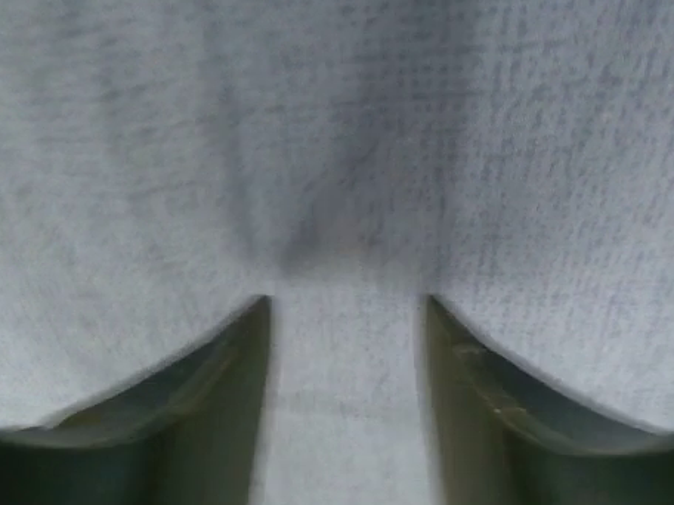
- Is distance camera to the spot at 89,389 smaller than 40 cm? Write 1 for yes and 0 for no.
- 1
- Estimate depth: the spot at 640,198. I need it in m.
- 0.127 m
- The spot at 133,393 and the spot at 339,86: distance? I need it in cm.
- 6.6 cm
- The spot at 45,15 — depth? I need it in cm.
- 10.5 cm
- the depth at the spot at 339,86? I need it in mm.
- 112 mm
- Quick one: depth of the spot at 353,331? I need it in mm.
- 168 mm
